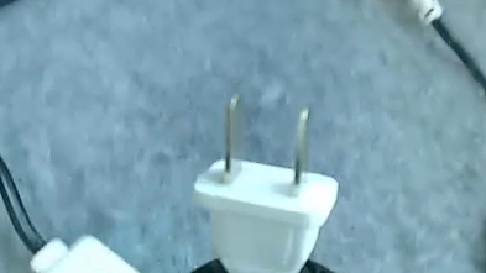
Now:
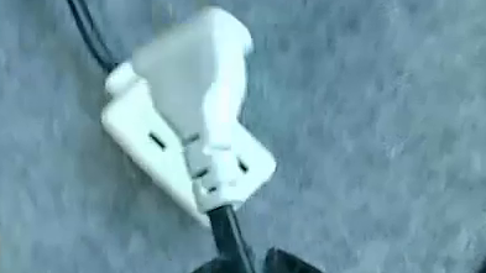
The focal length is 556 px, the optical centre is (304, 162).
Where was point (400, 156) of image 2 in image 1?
out of view
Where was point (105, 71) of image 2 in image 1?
[31, 251]
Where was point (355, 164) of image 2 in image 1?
out of view
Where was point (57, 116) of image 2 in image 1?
out of view
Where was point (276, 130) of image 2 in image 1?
out of view
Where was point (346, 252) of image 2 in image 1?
out of view
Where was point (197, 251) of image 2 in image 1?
out of view
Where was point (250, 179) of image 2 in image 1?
out of view
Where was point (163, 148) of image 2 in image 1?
out of view
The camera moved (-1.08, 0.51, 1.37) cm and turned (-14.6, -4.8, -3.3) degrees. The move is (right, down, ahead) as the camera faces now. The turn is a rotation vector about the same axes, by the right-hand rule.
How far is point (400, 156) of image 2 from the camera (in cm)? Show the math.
Same point in image 1: out of view, so can't triangulate
Depth ≈ 18.7 cm
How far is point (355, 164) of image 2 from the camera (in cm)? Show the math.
Same point in image 1: out of view, so can't triangulate
Depth ≈ 18.6 cm
